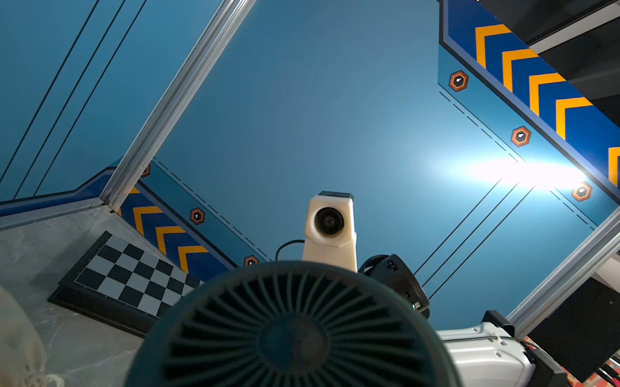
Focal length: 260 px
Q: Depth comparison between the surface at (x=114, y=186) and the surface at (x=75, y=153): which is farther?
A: the surface at (x=114, y=186)
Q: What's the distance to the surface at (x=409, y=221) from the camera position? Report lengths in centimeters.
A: approximately 68.2 centimeters
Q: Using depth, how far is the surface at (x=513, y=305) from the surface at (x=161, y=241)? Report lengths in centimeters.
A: approximately 96.2 centimeters
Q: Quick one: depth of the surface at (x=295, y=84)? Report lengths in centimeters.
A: approximately 64.6 centimeters
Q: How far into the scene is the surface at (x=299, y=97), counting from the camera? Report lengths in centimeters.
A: approximately 65.0 centimeters
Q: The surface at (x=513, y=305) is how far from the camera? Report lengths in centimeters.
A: approximately 70.1 centimeters
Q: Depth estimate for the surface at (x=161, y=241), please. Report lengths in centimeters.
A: approximately 71.6 centimeters
